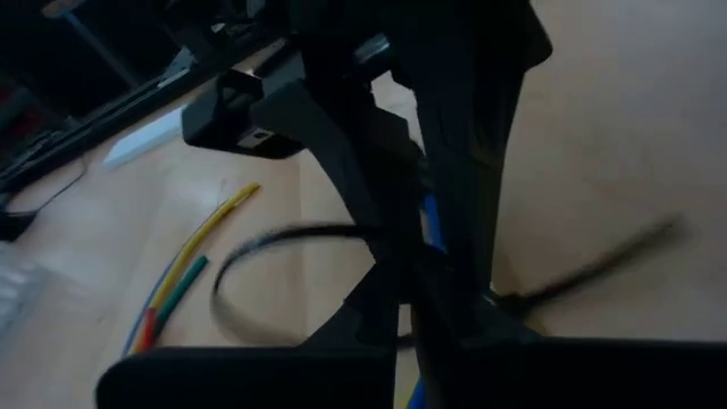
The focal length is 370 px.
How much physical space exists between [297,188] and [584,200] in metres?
0.155

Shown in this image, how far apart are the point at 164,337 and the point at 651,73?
0.271m

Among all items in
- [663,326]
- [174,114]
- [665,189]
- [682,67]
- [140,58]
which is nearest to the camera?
[663,326]

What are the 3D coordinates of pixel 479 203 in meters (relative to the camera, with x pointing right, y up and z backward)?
(0.028, 0.001, -0.090)

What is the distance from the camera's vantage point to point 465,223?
9.3 cm

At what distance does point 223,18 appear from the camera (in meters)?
0.469

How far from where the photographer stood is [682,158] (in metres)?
0.133

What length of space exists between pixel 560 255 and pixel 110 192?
1.328 ft

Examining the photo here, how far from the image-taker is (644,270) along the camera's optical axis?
0.370ft

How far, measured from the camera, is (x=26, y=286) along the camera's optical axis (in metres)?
0.280

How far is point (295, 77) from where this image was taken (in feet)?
0.353

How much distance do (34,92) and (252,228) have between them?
4.298 metres

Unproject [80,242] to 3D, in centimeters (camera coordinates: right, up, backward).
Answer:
(-25.1, -3.1, -32.0)

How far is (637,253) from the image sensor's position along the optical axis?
117 millimetres

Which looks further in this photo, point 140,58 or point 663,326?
point 140,58

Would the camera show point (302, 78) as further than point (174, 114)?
No

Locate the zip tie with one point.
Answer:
(301, 232)

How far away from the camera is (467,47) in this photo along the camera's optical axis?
0.281 feet
